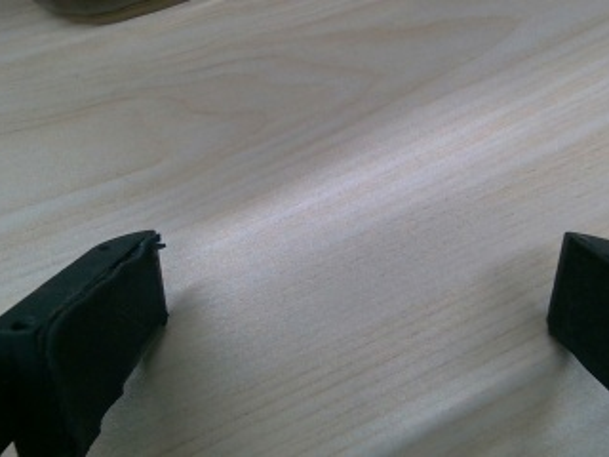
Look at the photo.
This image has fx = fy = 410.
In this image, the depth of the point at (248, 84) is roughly 13.3 cm.
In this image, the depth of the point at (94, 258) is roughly 7.6 cm.
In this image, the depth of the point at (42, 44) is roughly 14.5 cm.
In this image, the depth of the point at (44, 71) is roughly 13.9 cm.
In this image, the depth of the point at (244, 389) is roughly 9.3 cm.
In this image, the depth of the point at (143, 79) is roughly 13.6 cm.
